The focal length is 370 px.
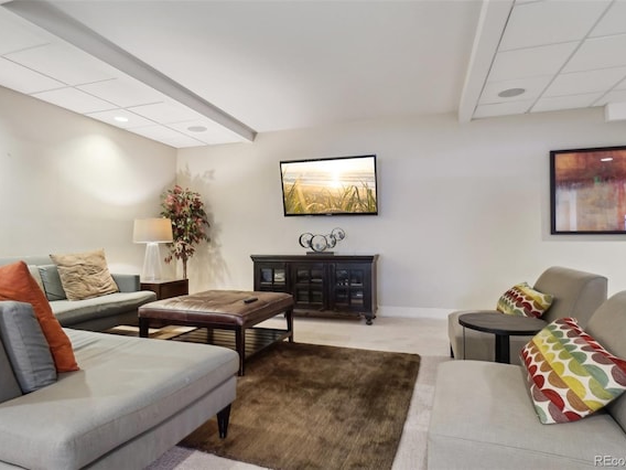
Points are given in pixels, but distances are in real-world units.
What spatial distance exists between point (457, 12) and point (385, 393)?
8.63ft

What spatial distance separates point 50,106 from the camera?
397 centimetres

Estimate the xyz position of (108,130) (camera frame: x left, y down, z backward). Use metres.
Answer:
(2.58, -1.31, -4.68)

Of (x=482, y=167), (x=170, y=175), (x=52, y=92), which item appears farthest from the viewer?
(x=170, y=175)

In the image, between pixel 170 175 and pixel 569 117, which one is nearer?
pixel 569 117

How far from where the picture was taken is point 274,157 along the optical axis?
17.8 feet

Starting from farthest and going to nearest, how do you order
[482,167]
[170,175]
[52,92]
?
[170,175], [482,167], [52,92]

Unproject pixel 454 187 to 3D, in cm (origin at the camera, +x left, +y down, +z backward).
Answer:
(-177, -60, -463)

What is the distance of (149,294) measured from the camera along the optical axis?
157 inches

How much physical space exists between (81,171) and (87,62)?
68.0 inches

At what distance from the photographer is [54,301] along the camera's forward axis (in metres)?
3.40

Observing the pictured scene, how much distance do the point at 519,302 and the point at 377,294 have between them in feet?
7.74

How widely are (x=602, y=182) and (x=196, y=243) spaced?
5.23 m

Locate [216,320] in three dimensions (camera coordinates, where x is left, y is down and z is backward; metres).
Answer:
(0.72, 0.64, -2.78)

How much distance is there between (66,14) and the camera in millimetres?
2588

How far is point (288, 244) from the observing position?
5344 mm

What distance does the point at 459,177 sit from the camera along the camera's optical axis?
4610mm

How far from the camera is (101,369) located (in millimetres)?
1605

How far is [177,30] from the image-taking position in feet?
9.10

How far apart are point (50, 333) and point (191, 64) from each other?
8.62ft

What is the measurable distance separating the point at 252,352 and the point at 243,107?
2.90 meters

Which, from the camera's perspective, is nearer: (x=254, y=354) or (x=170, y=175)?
(x=254, y=354)

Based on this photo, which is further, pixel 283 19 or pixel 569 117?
pixel 569 117
